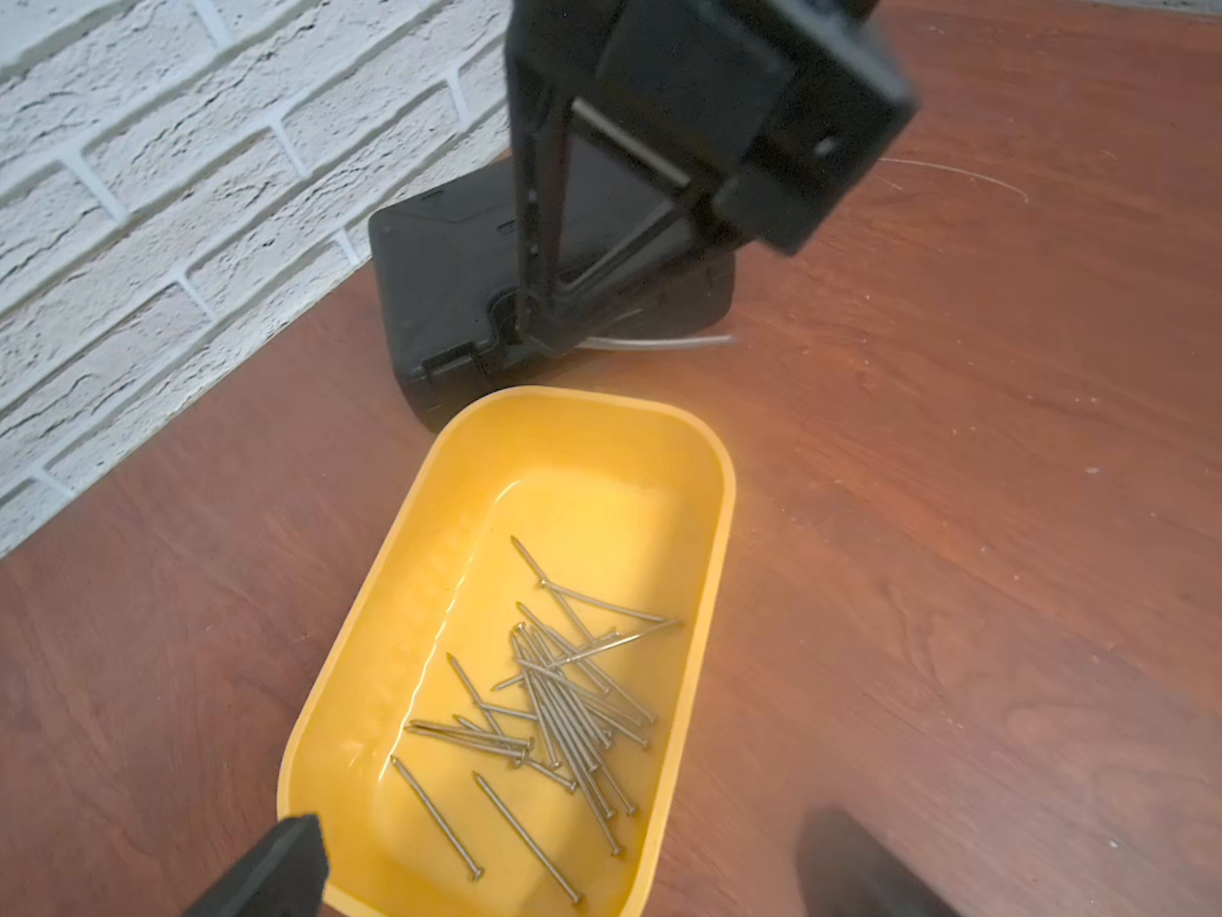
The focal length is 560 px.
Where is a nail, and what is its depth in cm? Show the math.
Location: (475, 869)
Edge pixels: (396, 756), (480, 877)
Apparent size = sqrt((480 - 396)^2 + (877 - 756)^2) = 147 px
Actual size ≈ 7.2 cm
Depth = focal length * actual size / apparent size = 560 * 7.2 / 147 = 27.4 cm
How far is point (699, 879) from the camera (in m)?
0.250
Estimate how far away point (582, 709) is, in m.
0.288
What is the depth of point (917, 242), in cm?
40.0
